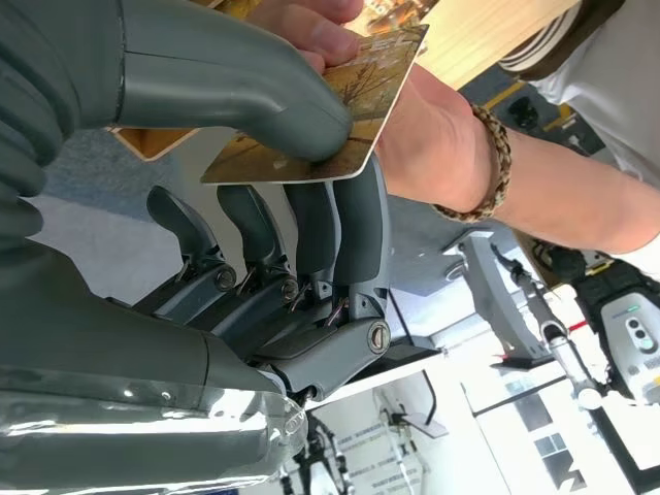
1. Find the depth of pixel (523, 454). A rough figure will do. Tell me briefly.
It's 4.7 m away.
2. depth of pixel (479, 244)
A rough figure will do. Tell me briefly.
Approximately 2.9 m.
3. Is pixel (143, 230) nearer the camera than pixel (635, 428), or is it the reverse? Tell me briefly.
Going with pixel (143, 230).
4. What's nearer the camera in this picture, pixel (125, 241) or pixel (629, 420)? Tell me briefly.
Pretty sure it's pixel (125, 241).
